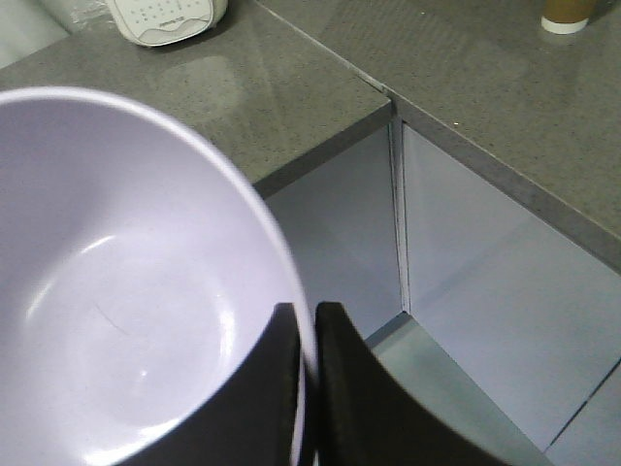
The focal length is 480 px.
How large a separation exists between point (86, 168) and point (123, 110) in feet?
0.109

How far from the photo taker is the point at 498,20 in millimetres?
727

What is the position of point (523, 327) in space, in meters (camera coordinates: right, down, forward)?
(0.334, 0.173, 0.755)

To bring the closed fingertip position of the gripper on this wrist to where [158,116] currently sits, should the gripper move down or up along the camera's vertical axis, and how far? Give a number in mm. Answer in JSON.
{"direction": "up", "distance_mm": 56}

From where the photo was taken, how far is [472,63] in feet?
2.226

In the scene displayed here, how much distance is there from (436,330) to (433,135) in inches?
24.71

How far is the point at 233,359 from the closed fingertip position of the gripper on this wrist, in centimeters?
4.7

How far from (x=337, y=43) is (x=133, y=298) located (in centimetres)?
69.5

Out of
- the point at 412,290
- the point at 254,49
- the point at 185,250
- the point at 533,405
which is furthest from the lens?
the point at 412,290

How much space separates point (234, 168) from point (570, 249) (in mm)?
534

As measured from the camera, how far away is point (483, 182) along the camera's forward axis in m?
0.621

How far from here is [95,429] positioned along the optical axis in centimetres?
15.6

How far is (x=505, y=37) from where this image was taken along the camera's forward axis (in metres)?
0.701

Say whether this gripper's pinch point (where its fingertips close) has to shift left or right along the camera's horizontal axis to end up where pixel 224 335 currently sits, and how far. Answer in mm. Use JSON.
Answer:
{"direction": "left", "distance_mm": 28}

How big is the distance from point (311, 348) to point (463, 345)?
1.016 m

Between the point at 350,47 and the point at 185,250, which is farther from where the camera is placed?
the point at 350,47

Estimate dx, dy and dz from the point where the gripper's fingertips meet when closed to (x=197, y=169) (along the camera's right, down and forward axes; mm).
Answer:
(-33, -44, 21)

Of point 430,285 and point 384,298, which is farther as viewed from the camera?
point 384,298

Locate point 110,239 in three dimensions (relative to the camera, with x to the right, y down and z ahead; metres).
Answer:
(-0.068, 0.008, 0.166)

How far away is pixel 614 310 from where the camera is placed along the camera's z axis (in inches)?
21.60

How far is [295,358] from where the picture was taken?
9.0 centimetres

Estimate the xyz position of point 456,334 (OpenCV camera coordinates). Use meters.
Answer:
(0.313, 0.251, 1.026)

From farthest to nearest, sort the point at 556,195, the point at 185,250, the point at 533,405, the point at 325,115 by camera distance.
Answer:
1. the point at 533,405
2. the point at 325,115
3. the point at 556,195
4. the point at 185,250

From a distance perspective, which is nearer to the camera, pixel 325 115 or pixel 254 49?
pixel 325 115

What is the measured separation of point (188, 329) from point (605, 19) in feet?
2.496

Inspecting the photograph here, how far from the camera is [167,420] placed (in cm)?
15.8

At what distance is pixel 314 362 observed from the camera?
10.1 cm
